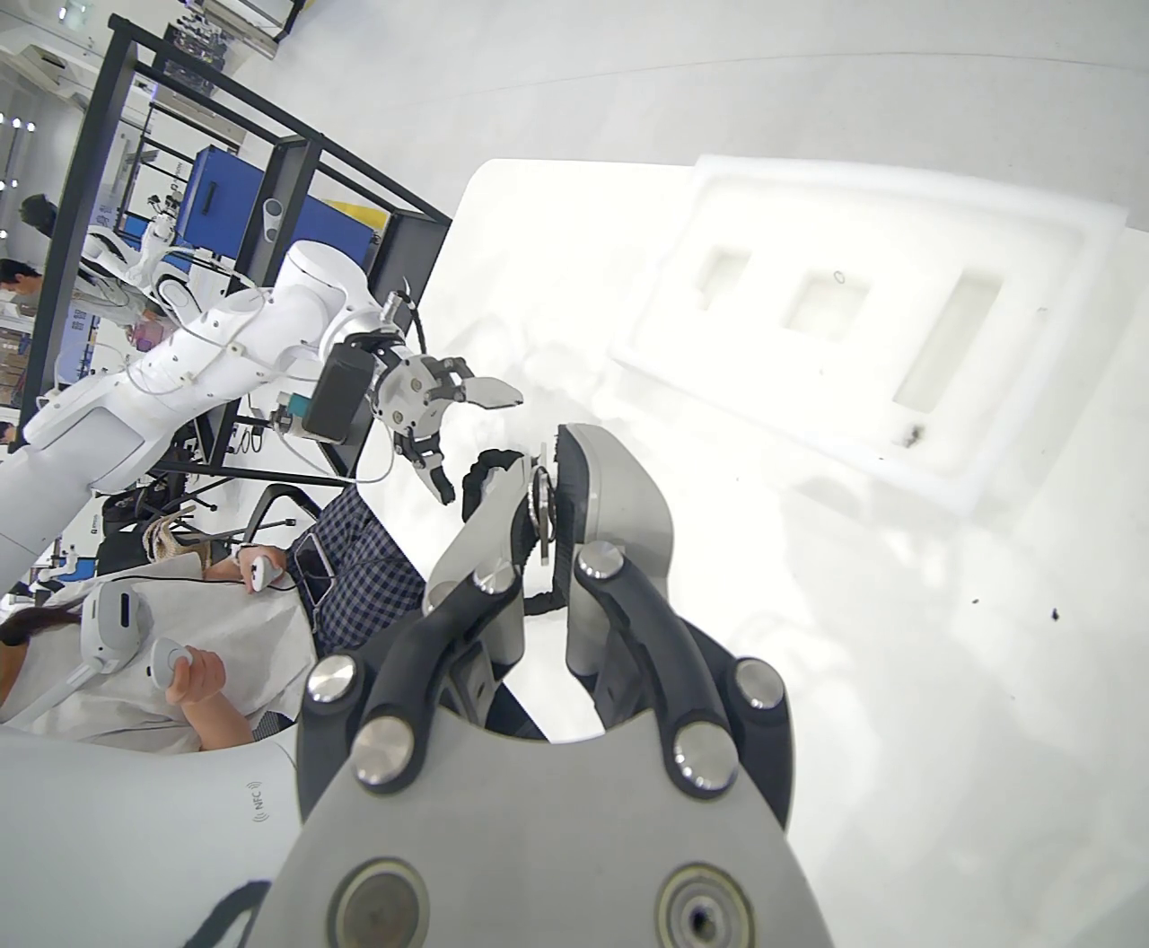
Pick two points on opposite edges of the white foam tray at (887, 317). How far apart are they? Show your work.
Physical size ≈ 20.4 cm
Opposite edges: (799, 439), (918, 171)
Size in pixels = √((918 - 799)² + (439 - 171)²) = 293 px
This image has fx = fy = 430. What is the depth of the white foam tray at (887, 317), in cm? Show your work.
Distance from the camera = focal length · physical size / size in pixels = 430 · 20.4 / 293 = 29.9 cm
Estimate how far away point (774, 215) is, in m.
0.344
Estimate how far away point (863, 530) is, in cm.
30.7
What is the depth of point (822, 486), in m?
0.328
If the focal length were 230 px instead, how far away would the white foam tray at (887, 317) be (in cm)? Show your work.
Distance from the camera = focal length · physical size / size in pixels = 230 · 20.4 / 293 = 16.0 cm
